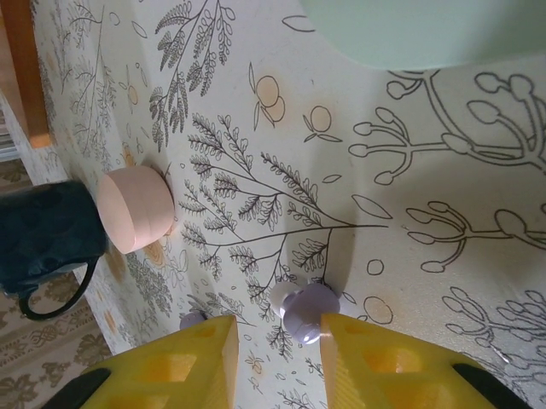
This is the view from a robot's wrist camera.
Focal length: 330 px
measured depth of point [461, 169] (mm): 65
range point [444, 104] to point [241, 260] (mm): 99
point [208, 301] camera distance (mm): 182
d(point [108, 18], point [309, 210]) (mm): 139
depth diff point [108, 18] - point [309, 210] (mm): 56
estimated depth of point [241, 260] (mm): 140
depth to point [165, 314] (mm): 255
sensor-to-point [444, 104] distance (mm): 63
